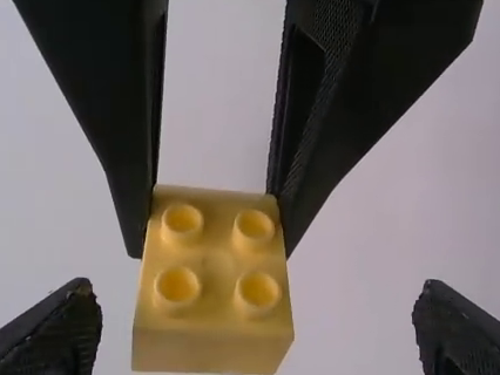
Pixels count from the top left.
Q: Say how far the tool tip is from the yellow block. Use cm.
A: 1 cm
